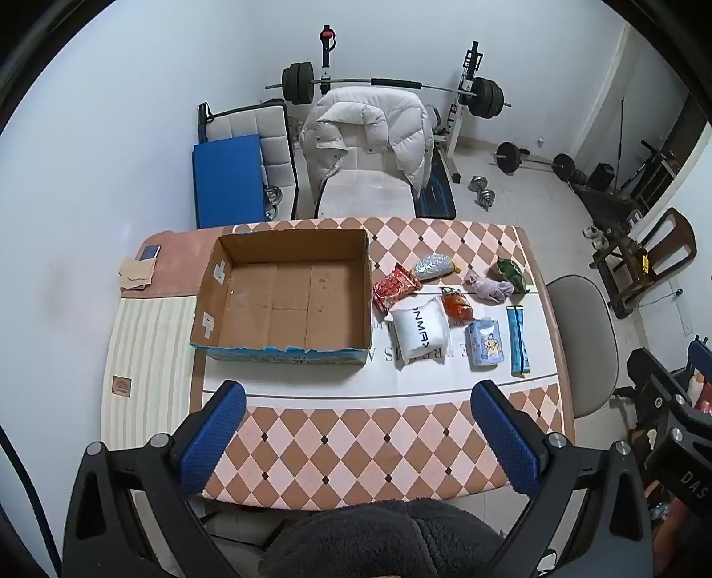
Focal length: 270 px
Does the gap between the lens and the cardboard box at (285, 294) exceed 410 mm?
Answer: yes
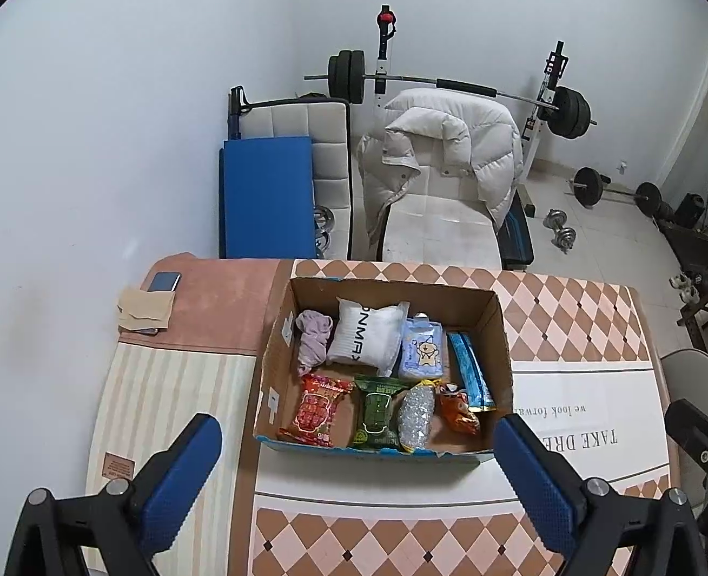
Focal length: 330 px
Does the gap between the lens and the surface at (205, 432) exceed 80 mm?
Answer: yes
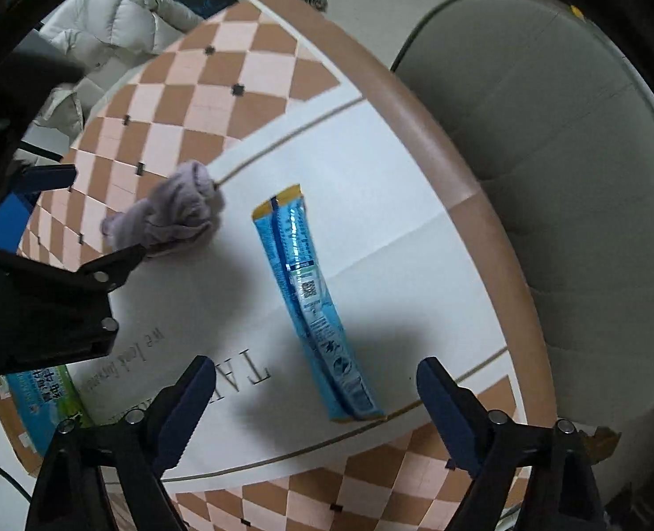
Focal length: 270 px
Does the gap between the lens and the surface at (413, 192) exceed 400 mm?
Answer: no
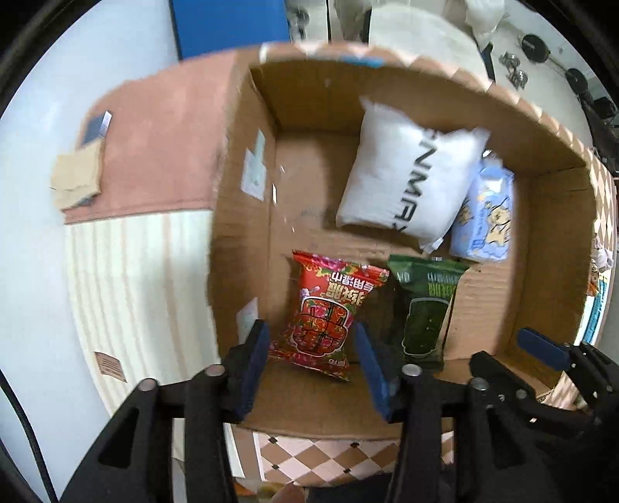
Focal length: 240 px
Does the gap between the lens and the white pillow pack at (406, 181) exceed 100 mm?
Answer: yes
